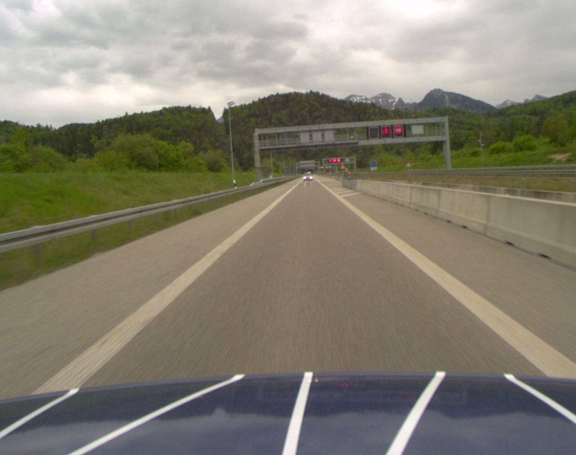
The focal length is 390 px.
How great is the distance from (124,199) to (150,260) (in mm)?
14885

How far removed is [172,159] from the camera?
47.1m

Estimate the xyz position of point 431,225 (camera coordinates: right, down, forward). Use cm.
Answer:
(421, -8, 1128)

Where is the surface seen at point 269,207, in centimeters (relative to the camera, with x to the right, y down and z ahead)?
(-87, -107, 1977)

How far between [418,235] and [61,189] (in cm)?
1577

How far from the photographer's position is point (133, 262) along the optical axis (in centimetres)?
827

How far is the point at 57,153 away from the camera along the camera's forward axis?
90.1 feet

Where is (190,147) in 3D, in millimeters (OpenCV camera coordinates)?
(-14380, -12072, 58175)

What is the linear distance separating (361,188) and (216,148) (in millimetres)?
44090

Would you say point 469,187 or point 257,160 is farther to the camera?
point 257,160

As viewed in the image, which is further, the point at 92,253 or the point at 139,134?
the point at 139,134

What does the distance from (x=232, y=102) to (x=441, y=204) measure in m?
39.8

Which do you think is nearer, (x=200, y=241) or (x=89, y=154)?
(x=200, y=241)

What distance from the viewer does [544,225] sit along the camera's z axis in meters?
6.22

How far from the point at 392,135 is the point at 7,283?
192 ft

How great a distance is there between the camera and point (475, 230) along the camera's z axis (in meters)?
8.86

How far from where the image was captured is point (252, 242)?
32.4ft

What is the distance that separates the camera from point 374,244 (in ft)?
28.9

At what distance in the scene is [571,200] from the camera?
8.89m

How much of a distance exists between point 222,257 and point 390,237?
162 inches

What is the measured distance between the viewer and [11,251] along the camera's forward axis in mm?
6935

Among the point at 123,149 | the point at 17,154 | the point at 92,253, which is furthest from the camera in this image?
the point at 123,149

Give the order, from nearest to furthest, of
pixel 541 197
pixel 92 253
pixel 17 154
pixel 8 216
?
1. pixel 92 253
2. pixel 541 197
3. pixel 8 216
4. pixel 17 154
